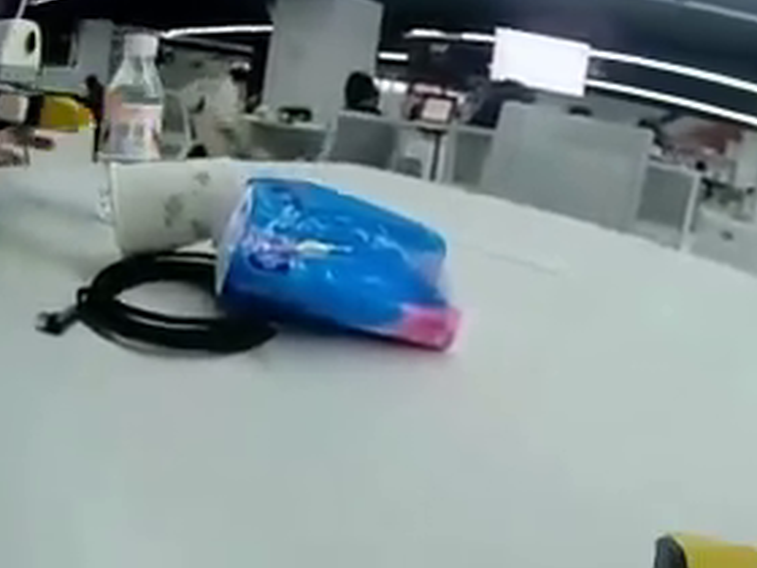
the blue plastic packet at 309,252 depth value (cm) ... 31.4
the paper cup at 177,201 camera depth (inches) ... 14.5
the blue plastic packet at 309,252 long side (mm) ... 127
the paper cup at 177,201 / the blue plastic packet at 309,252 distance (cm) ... 11.0
